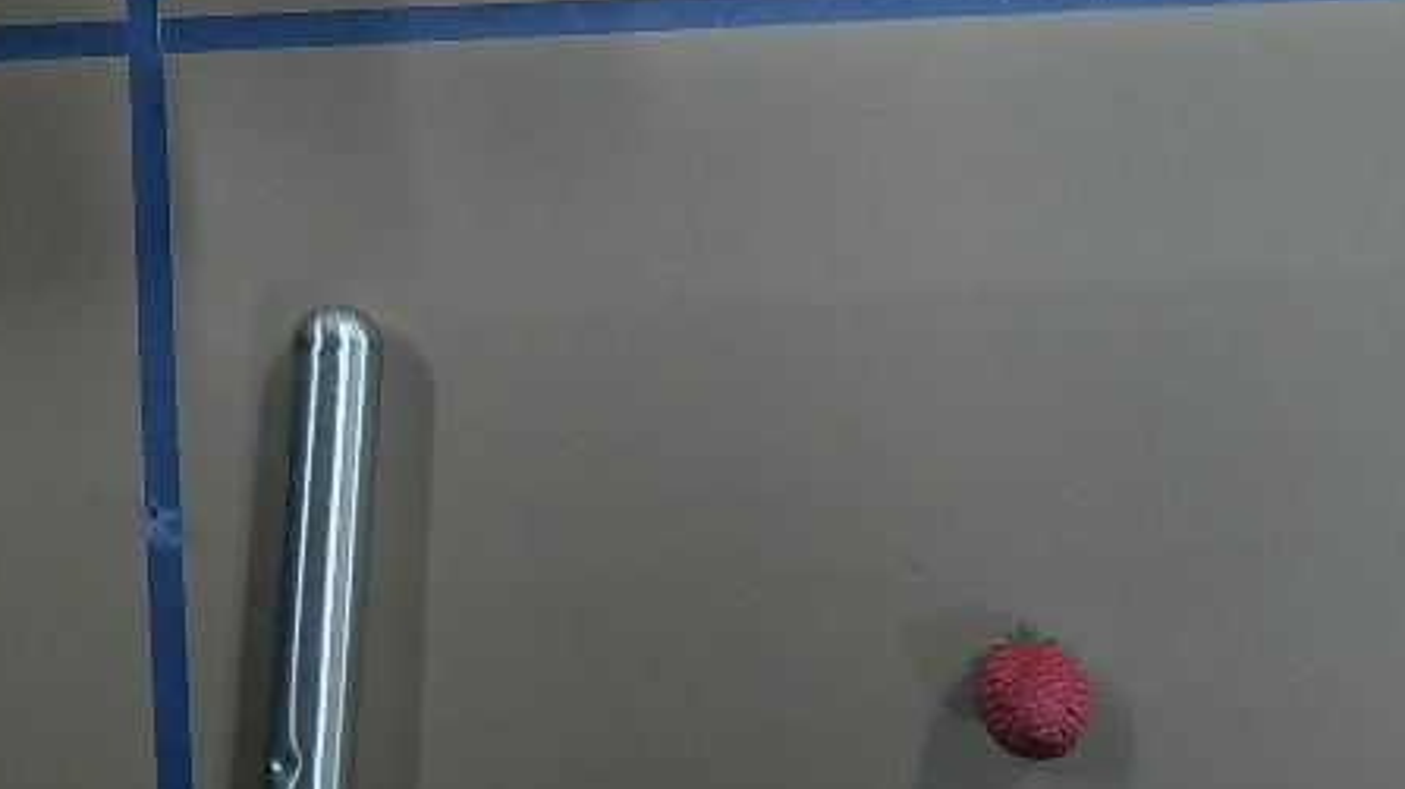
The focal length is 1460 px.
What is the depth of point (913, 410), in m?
0.403
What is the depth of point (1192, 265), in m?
0.404
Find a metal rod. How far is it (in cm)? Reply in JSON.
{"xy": [309, 771], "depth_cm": 37.8}
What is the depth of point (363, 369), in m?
0.386
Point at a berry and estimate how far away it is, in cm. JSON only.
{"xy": [1035, 696], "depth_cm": 37.5}
